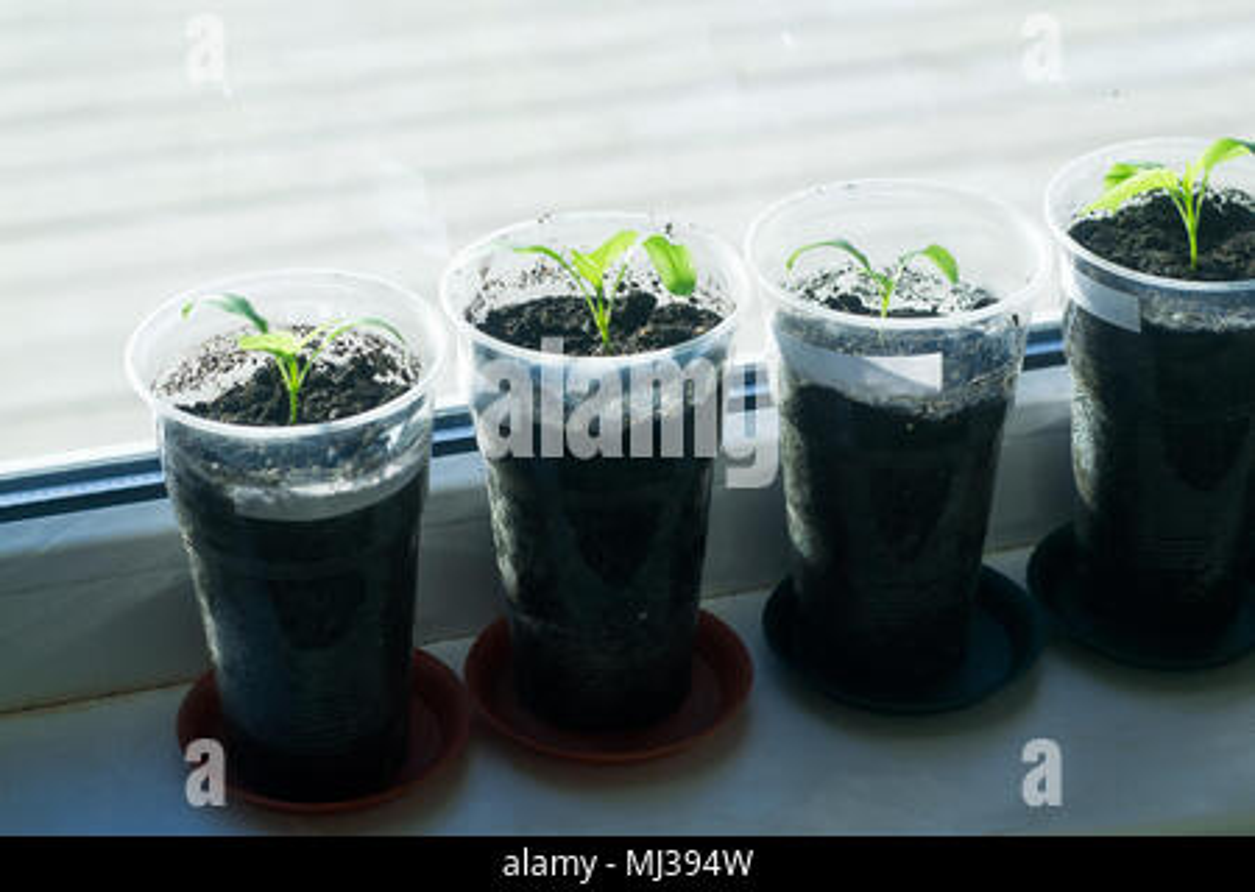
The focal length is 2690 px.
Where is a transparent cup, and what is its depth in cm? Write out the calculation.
Position in the image: (299, 539)
Endpoints: (277, 271), (322, 795)
Apparent size = √((322 − 277)² + (795 − 271)²) = 526 px
Real size ≈ 15.4 cm
Depth = focal length × real size / apparent size = 2690 × 15.4 / 526 = 78.8 cm
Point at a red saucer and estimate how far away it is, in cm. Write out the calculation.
Position in the image: (425, 734)
Endpoints: (179, 745), (469, 726)
Apparent size = √((469 − 179)² + (745 − 726)²) = 291 px
Real size ≈ 9.4 cm
Depth = focal length × real size / apparent size = 2690 × 9.4 / 291 = 86.9 cm
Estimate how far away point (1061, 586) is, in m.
0.927
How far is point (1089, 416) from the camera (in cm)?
86.8
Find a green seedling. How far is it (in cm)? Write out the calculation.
Position in the image: (288, 344)
Endpoints: (185, 316), (402, 341)
Apparent size = √((402 − 185)² + (341 − 316)²) = 218 px
Real size ≈ 6.4 cm
Depth = focal length × real size / apparent size = 2690 × 6.4 / 218 = 79.0 cm
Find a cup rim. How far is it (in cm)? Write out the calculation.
Position in the image: (297, 427)
Endpoints: (126, 369), (447, 349)
Apparent size = √((447 − 126)² + (369 − 349)²) = 322 px
Real size ≈ 9.7 cm
Depth = focal length × real size / apparent size = 2690 × 9.7 / 322 = 81.0 cm
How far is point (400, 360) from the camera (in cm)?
81.4
